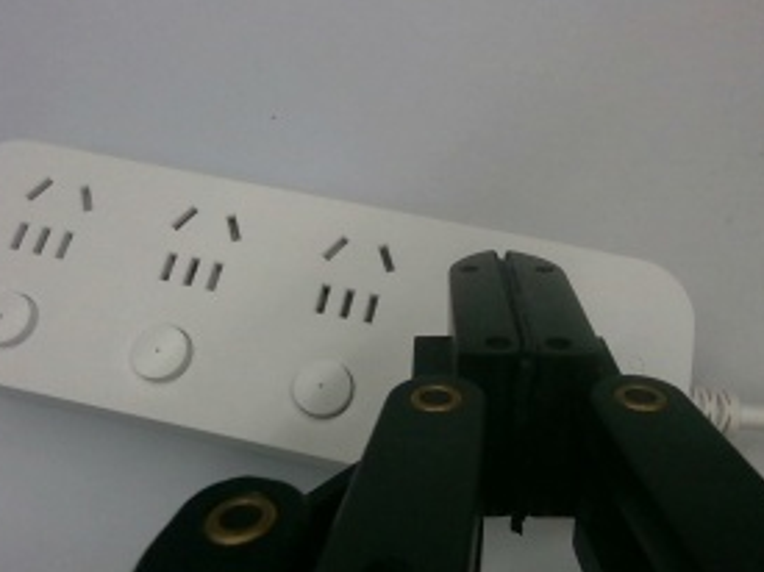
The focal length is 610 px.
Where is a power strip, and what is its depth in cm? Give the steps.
Location: (195, 301)
Edges: (271, 444), (319, 199)
Size in the image = √((319 − 271)² + (444 − 199)²) = 250 px
Actual size ≈ 6.7 cm
Distance = focal length × actual size / size in the image = 610 × 6.7 / 250 = 16.3 cm
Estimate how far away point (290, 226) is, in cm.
16.5
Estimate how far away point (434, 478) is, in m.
0.06
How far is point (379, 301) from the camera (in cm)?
15.8
